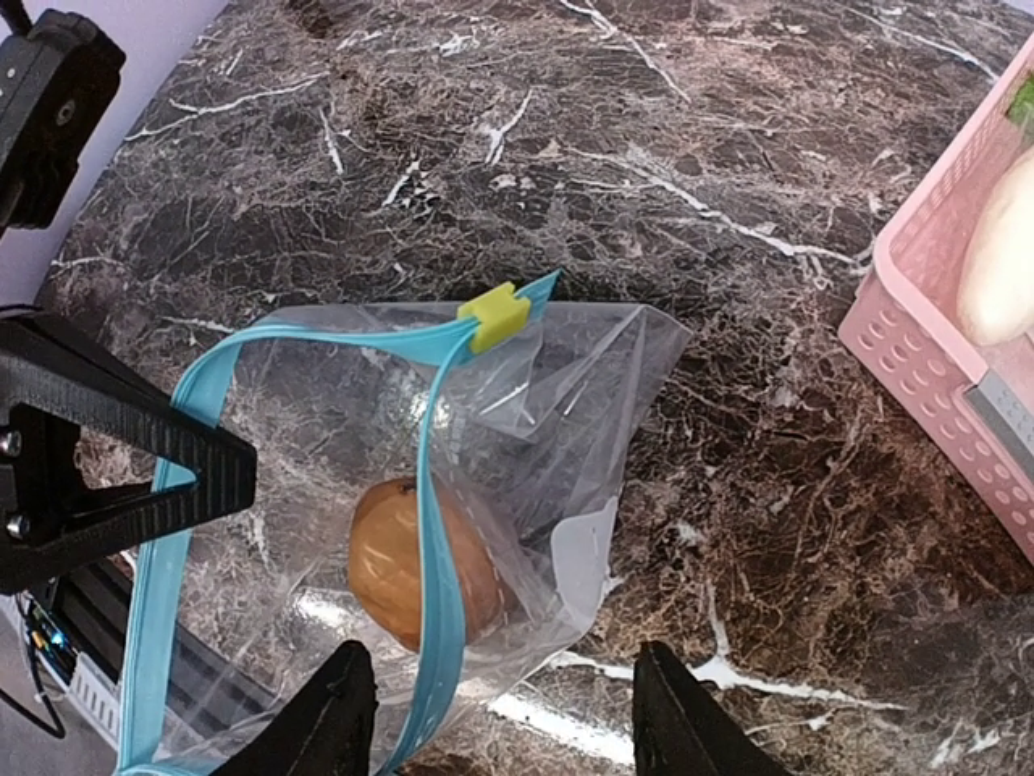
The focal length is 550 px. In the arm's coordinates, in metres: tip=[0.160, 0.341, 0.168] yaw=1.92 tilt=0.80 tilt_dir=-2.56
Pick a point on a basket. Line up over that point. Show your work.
Basket: pixel (966, 392)
Where the gripper would land: (584, 610)
Offset right in the picture ≈ 0.157 m
Offset up in the picture ≈ 0.068 m
Picture right, in the arm's axes = (cos(yaw), sin(yaw)) = (cos(1.92), sin(1.92)) = (-0.342, 0.940)
Picture up, in the arm's axes = (-sin(yaw), cos(yaw)) = (-0.940, -0.342)
Move = offset right · picture right + offset up · picture up = 0.157 · (-0.342, 0.940) + 0.068 · (-0.940, -0.342) = (-0.118, 0.124) m
Target = tip + move = (0.160, 0.341) + (-0.118, 0.124) = (0.042, 0.465) m
Distance to move = √((-0.118)² + 0.124²) = 0.171 m
Lined up already (within 0.02 m)? 0.171 ≥ 0.02, so no
